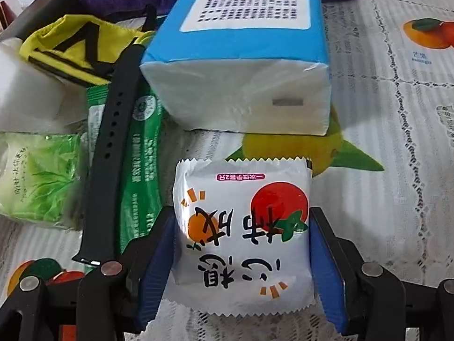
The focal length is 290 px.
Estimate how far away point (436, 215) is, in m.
0.12
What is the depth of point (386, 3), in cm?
22.9
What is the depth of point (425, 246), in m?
0.11
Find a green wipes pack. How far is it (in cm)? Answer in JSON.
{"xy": [35, 177], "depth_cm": 13.0}
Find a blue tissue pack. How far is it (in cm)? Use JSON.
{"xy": [250, 46], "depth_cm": 12.2}
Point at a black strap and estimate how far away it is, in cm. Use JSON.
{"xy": [110, 149], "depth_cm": 14.5}
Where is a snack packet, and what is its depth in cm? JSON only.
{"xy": [243, 233], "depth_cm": 10.2}
